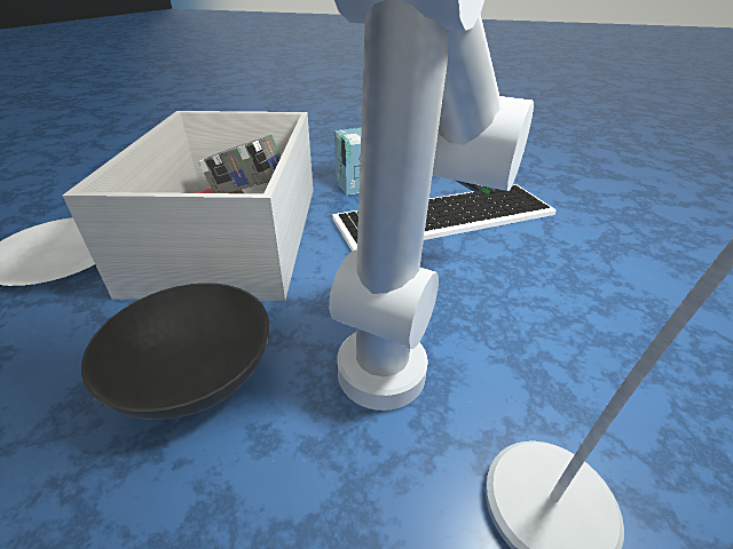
Input: What's the z-distance of the box near x=242, y=166 from the camera, in centimetres? Leave out the unit.
Output: 73.0
Input: Which one is closer to the lens, the plate near x=44, y=254 or the bowl near x=176, y=351, in this image?
Output: bowl
Input: How far from the camera would you say the spot at x=364, y=271 is, in centimetres? Leave out the unit.
Output: 38.5
Input: So how far away from us is the spot at x=17, y=540 in this picture, in centimetres? Leave out the unit.
Output: 35.4
Input: Estimate how far from the lens the spot at x=434, y=204 is. Measure in centimetres. Leave out the unit.
Output: 83.2
Input: Tell me: the spot at x=679, y=423 or the spot at x=77, y=112, which is nearer the camera?
Output: spot at x=679, y=423
Input: How much is the distance from the spot at x=364, y=271 to the bowl near x=176, y=351, in centimetres? Leave out the unit.
Output: 29.6
